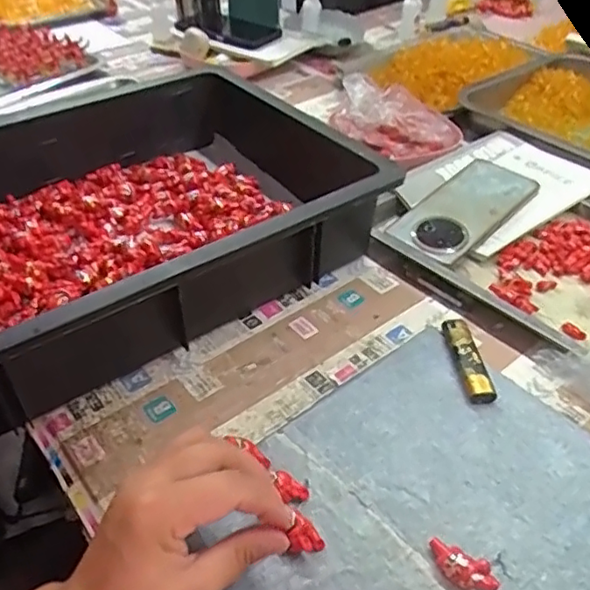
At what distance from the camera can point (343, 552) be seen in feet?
1.175

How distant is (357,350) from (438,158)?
0.279 m

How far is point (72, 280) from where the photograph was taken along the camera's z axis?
1.685 feet

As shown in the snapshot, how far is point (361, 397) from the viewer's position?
446 millimetres

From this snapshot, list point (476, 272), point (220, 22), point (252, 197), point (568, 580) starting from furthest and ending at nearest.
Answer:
point (220, 22) → point (252, 197) → point (476, 272) → point (568, 580)

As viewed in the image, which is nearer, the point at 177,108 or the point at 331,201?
the point at 331,201

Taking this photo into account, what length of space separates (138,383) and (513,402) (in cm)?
27.8

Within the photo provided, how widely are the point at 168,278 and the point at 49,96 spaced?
636 mm

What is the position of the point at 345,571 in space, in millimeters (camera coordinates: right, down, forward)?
(29, 159, 350)

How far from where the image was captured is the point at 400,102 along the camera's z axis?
61.5 cm

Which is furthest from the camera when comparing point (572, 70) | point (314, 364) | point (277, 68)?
point (277, 68)

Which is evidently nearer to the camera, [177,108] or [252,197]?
[252,197]

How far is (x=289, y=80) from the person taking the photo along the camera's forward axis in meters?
0.867

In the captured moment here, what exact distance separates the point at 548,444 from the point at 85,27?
109.7 cm

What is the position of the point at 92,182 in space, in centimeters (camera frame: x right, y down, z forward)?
(-21.0, -11.7, 63.1)

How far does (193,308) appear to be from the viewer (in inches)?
18.14

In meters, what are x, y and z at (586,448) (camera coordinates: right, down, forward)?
(0.198, 0.104, 0.412)

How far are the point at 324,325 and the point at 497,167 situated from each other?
277mm

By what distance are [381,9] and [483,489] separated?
3.098 ft

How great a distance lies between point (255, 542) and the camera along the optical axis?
32.5cm

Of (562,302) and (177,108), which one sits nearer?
(562,302)

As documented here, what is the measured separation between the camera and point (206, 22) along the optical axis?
995 millimetres

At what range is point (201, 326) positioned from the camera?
48.6 centimetres
